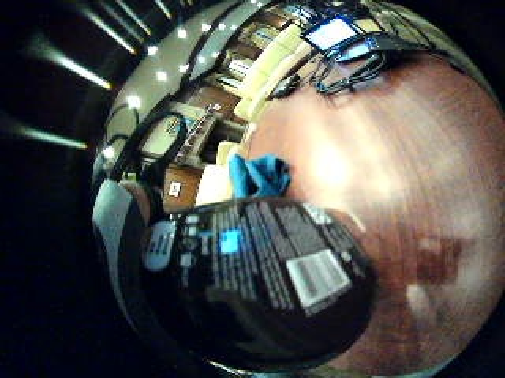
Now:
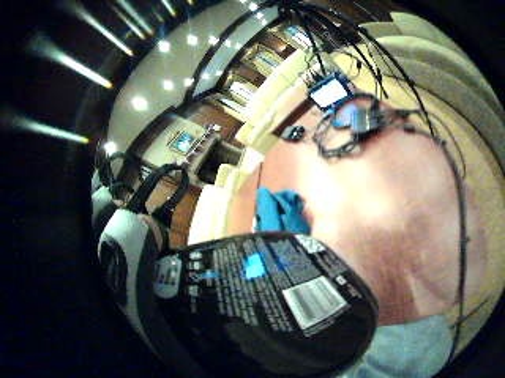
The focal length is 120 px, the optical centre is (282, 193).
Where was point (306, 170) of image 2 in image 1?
[301, 123]
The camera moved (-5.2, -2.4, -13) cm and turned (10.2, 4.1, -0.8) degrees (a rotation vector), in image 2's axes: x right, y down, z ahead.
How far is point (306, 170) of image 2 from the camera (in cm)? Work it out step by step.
Match in image 1: (301, 123)
Lens distortion: too large to triangulate
Depth by eye ≈ 35.1 cm
